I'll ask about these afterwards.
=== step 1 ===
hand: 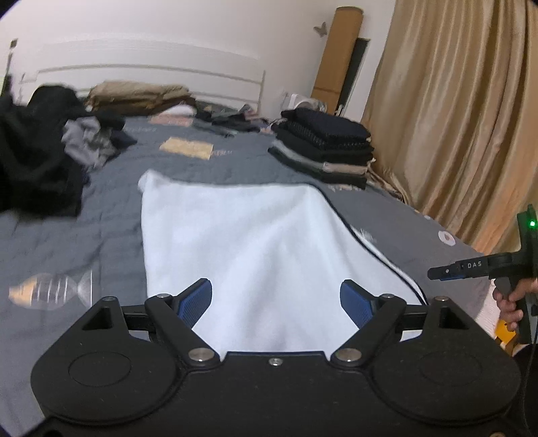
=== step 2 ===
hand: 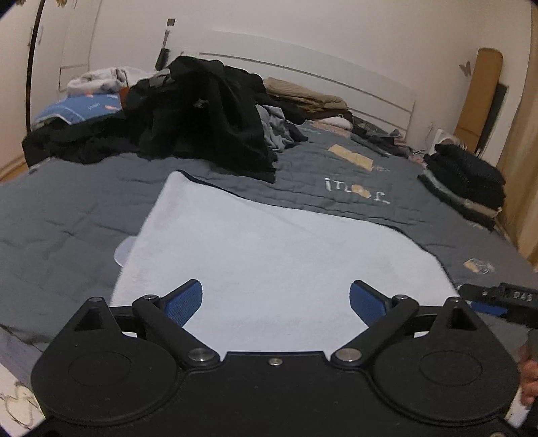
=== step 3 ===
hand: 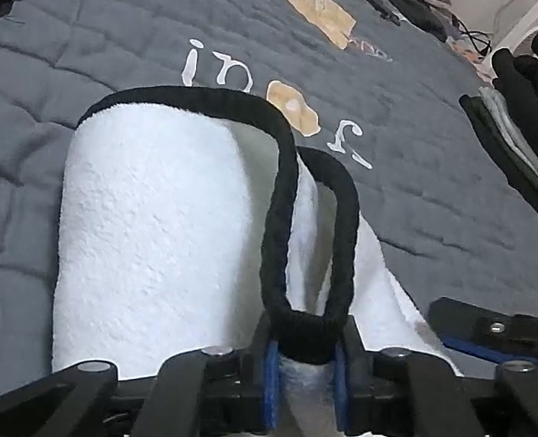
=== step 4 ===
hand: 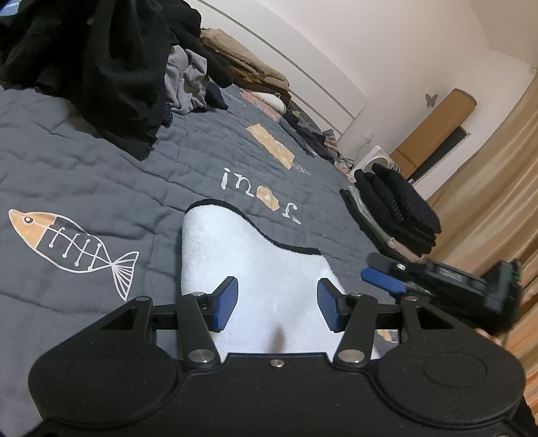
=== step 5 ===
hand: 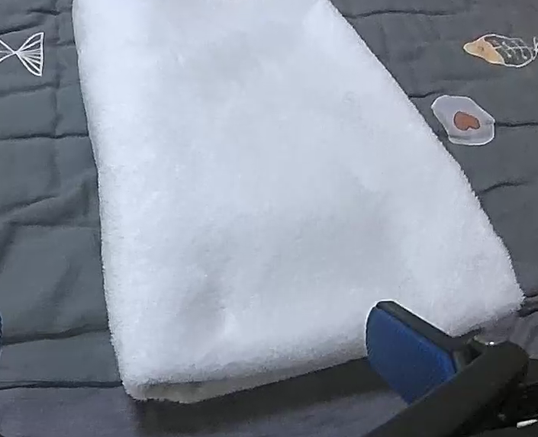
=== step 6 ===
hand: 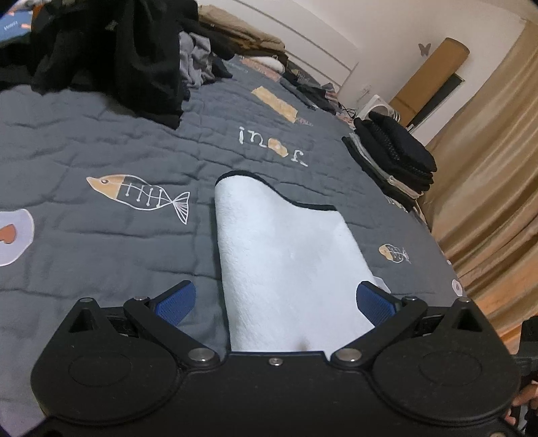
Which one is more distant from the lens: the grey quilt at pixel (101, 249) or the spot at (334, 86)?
The spot at (334, 86).
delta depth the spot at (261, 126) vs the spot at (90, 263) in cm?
About 43.6 cm.
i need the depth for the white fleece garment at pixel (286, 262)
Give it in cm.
About 24.8 cm.
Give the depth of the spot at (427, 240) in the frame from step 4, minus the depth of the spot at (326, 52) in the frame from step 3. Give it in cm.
10.4 cm.
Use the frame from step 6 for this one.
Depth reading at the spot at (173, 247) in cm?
About 25.6 cm.
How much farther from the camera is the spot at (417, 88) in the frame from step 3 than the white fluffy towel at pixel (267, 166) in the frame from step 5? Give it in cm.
50.4 cm.
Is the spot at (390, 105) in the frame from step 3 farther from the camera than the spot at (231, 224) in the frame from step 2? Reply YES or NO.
YES.
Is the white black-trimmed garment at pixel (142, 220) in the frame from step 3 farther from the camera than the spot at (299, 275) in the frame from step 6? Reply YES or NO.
NO.
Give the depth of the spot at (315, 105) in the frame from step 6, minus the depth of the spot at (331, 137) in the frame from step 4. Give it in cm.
-49.3 cm.
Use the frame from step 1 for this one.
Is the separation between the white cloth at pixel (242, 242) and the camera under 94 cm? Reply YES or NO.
YES.
